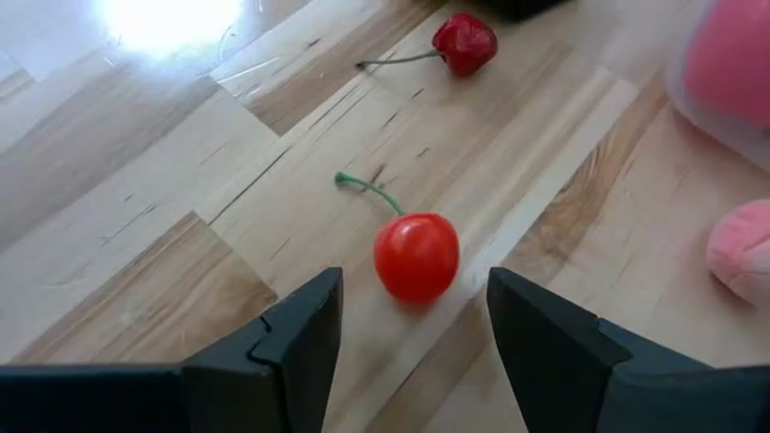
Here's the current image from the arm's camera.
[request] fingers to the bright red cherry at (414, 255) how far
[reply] roughly 1.1 centimetres
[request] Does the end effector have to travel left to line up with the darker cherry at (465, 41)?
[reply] no
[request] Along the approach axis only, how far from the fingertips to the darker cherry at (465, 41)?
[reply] roughly 5.7 centimetres
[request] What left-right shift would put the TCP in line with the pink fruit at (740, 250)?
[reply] right 8.9 centimetres
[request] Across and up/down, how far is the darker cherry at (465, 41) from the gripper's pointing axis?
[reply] right 1.8 centimetres, then up 6.8 centimetres
